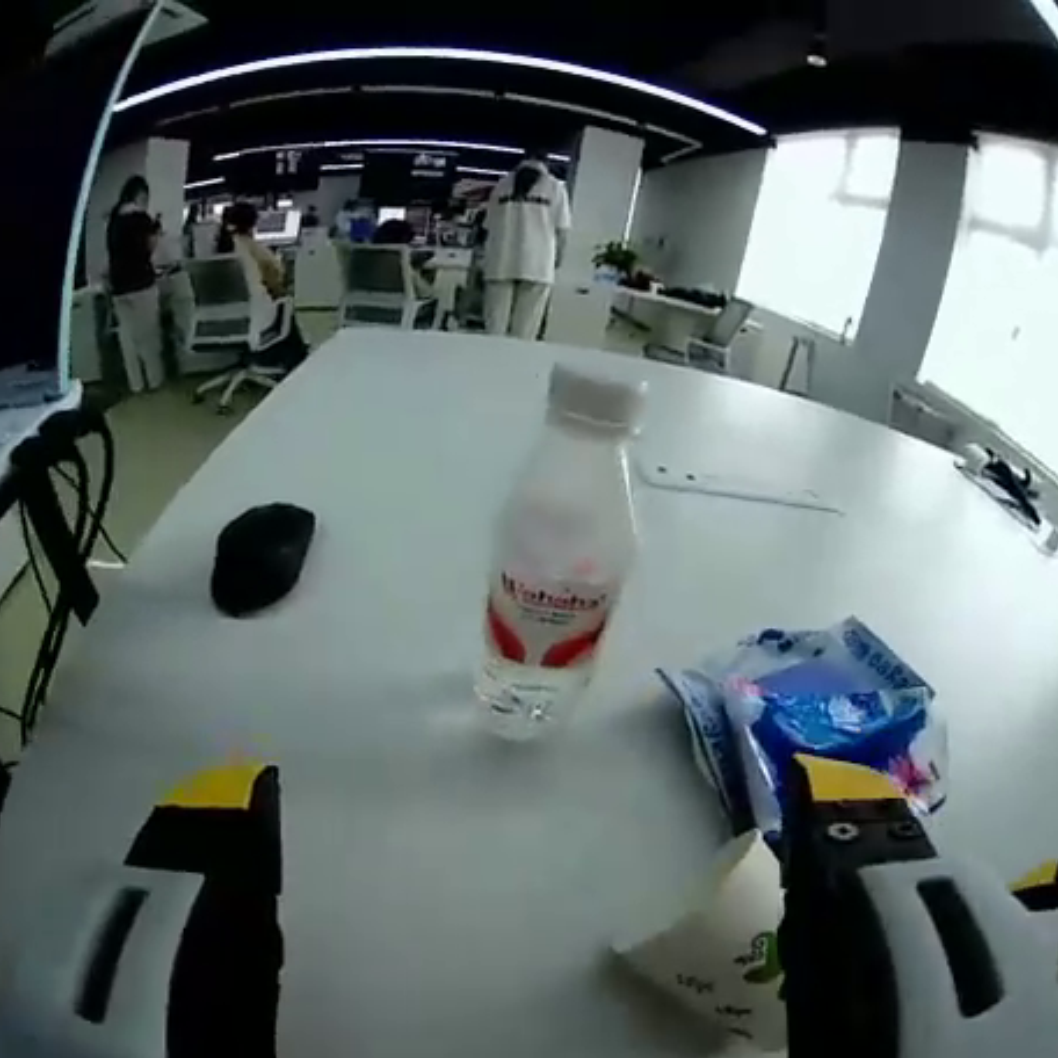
Rotate the picture 90 degrees clockwise. Does the bottle at column 567, row 527 end up above or below the black mouse at column 263, row 546?

below

Numbering the items starting from the image's left edge, which gets number 1, the white paper cup at column 745, row 906 or the black mouse at column 263, row 546?

the black mouse

Would the NumPy slice img[:, img.shape[1] // 2:] include the white paper cup at column 745, row 906?

yes

